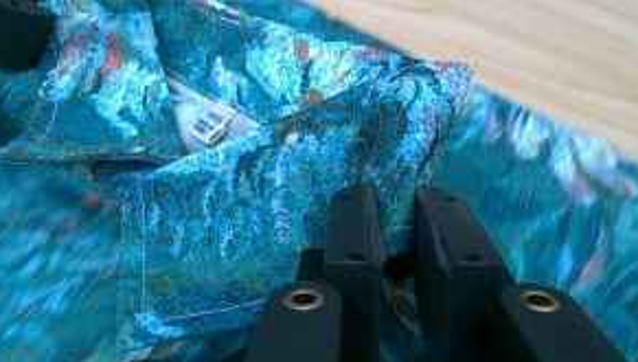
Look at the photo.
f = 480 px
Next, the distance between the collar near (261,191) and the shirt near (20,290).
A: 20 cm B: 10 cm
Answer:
B
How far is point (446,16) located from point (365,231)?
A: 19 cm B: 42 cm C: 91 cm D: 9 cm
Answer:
A
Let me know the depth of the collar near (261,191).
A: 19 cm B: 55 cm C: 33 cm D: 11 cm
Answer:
D
